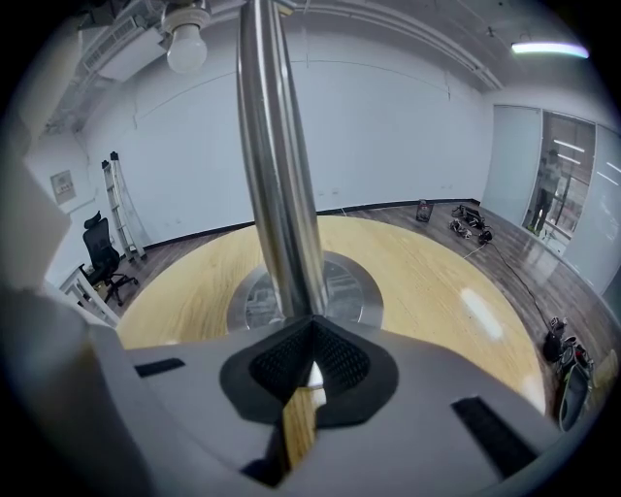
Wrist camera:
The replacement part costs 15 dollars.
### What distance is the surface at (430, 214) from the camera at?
1.66 m

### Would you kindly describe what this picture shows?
A fisheye view from a gripper shows a shiny metal pole over a round wooden surface, in a white-walled room with a chair, a ladder and some items on the floor.

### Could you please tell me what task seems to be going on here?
The gripper seems to be handling a shiny metal pole above a round base.

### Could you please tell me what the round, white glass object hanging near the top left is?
A light bulb

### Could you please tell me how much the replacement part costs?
The replacement part costs 15 dollars.

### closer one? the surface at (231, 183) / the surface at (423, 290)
The surface at (423, 290)

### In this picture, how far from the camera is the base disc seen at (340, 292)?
0.11 m

